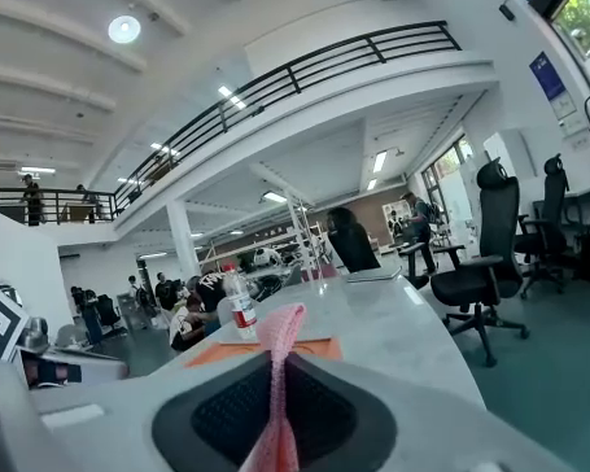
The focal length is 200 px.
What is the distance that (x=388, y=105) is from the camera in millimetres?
2218

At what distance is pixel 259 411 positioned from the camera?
0.073m

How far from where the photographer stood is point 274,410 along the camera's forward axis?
0.261 feet

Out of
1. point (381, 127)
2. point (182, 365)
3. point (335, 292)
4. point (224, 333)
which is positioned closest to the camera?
point (182, 365)

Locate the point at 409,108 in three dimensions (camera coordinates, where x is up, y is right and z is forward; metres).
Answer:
(2.069, 1.831, 2.668)

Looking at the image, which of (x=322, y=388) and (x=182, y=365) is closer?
(x=322, y=388)

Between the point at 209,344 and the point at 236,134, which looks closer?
the point at 209,344

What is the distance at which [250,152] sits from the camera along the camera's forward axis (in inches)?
104.41

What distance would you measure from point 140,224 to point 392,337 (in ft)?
16.114

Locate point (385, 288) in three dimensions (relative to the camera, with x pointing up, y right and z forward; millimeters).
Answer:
(-181, 324, 648)

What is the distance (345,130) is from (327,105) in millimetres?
889

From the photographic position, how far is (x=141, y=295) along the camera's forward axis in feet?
13.142

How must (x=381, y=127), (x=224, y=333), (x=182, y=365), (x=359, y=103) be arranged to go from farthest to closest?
(x=381, y=127) > (x=359, y=103) > (x=224, y=333) > (x=182, y=365)

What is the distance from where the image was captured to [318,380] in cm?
7.0

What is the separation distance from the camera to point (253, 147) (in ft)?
8.651

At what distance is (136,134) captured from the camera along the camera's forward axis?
3484mm

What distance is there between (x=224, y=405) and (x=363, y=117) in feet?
10.256

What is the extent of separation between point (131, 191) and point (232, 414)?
5550 millimetres

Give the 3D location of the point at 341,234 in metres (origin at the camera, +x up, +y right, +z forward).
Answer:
(0.017, 0.343, 1.429)

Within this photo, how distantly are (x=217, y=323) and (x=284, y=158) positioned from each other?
3.139m

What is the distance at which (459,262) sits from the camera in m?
1.271

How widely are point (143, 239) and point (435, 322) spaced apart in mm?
5839

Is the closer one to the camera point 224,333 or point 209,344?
point 209,344
